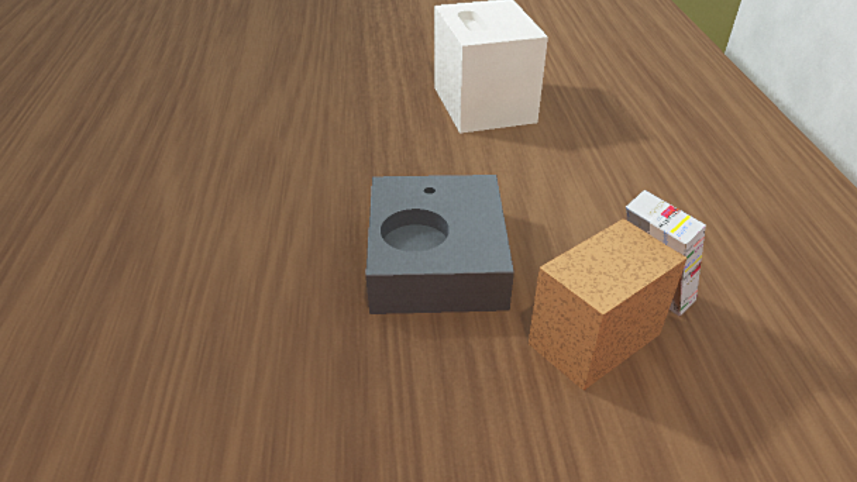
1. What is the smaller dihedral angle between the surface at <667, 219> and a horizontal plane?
19 degrees
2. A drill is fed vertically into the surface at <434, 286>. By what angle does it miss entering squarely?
90 degrees
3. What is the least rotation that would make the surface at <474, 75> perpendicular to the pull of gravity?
90 degrees
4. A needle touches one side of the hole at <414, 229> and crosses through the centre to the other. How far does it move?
4.4 cm
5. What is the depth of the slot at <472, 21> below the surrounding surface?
0.8 cm
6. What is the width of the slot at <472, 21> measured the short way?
1.8 cm
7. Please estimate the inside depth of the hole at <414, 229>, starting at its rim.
1.3 cm
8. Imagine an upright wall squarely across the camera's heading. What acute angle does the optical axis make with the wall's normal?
40 degrees
